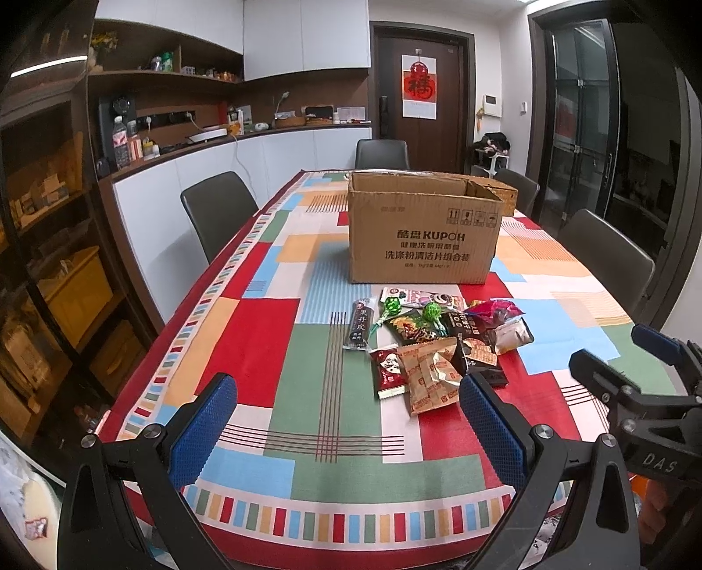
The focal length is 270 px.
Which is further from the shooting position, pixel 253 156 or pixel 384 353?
pixel 253 156

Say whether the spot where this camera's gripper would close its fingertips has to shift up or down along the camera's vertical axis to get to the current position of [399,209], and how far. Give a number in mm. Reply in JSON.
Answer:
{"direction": "up", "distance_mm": 153}

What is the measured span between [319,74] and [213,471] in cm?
247.1

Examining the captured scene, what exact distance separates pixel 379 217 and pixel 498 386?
10.28 inches

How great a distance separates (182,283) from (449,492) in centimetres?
123.5

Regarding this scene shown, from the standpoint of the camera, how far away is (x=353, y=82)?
174.9 centimetres

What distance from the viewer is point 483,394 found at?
0.288 ft

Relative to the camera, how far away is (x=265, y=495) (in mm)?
179

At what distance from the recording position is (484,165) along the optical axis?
1979 mm

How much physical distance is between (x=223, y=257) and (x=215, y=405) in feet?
1.627

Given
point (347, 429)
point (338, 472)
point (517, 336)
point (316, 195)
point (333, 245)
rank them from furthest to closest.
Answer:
point (316, 195) > point (333, 245) > point (517, 336) > point (347, 429) > point (338, 472)

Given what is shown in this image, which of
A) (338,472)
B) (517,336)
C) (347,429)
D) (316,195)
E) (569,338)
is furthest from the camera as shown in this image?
(316,195)

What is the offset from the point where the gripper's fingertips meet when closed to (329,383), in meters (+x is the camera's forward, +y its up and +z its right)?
(0.149, -0.056, -0.020)

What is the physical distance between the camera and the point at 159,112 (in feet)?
3.429

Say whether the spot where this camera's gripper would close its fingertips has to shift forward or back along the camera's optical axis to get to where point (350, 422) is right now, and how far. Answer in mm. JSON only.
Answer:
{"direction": "forward", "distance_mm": 110}

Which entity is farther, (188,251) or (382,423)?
(188,251)

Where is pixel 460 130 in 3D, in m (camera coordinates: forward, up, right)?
(2.073, 1.627, 1.081)

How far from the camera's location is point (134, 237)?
738 mm

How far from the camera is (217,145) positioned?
47.63 inches

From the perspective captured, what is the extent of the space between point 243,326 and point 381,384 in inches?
8.03

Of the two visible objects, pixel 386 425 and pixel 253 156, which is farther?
pixel 253 156

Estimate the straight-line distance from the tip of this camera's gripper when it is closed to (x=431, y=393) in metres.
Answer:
0.148

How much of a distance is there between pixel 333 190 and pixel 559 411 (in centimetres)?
90.7

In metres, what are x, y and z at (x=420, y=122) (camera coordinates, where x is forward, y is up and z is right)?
(2.093, 1.658, 0.689)

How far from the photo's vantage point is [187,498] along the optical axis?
16.2cm

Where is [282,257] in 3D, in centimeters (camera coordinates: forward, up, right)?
(51.0, 8.0, -12.6)

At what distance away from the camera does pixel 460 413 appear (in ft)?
0.784
